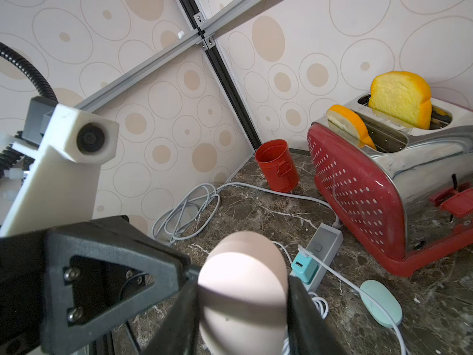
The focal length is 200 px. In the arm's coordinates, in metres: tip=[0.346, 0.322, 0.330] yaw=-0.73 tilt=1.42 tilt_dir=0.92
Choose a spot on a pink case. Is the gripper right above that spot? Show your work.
Pink case: pixel (241, 291)
Where the gripper would land: (244, 289)
Gap right in the picture ≈ 0.005 m
Gap up in the picture ≈ -0.007 m
Picture right, in the arm's axes = (cos(yaw), sin(yaw)) = (cos(-0.73), sin(-0.73)) = (0.745, -0.667)
Picture up, in the arm's axes = (-sin(yaw), cos(yaw)) = (0.667, 0.745)
Move = gap right × picture right + gap up × picture up = 0.005 × (0.745, -0.667) + (-0.007) × (0.667, 0.745) = (-0.001, -0.009) m
New position = tip + move = (0.346, 0.322) + (-0.001, -0.009) = (0.345, 0.313) m
Distance to move = √((-0.001)² + (-0.009)²) = 0.009 m
Lined up (within 0.02 m)? 0.009 < 0.02, so yes
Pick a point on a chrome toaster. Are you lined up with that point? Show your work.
Chrome toaster: pixel (452, 153)
Where the gripper would land: (244, 289)
Gap right in the picture ≈ 0.214 m
Gap up in the picture ≈ 0.163 m
Picture right, in the arm's axes = (cos(yaw), sin(yaw)) = (cos(-0.73), sin(-0.73)) = (0.745, -0.667)
Picture up, in the arm's axes = (-sin(yaw), cos(yaw)) = (0.667, 0.745)
Move = gap right × picture right + gap up × picture up = 0.214 × (0.745, -0.667) + 0.163 × (0.667, 0.745) = (0.268, -0.021) m
New position = tip + move = (0.346, 0.322) + (0.268, -0.021) = (0.614, 0.301) m
Distance to move = √(0.268² + (-0.021)²) = 0.269 m
Lined up (within 0.02 m)? 0.269 ≥ 0.02, so no
